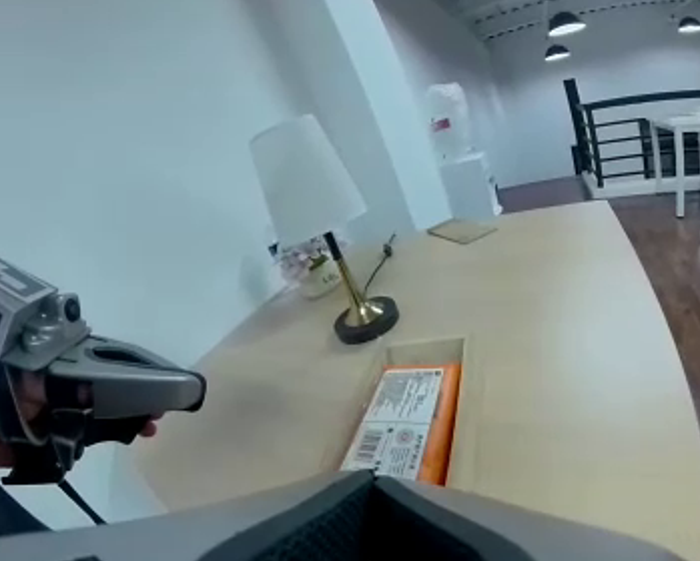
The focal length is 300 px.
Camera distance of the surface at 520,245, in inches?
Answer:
24.3 in
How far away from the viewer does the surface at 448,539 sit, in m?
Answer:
0.056 m
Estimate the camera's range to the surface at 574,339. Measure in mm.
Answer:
320 mm
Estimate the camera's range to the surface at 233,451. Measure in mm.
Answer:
396 mm
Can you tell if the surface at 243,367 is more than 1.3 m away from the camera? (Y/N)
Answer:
N
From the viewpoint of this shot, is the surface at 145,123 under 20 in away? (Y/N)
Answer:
N
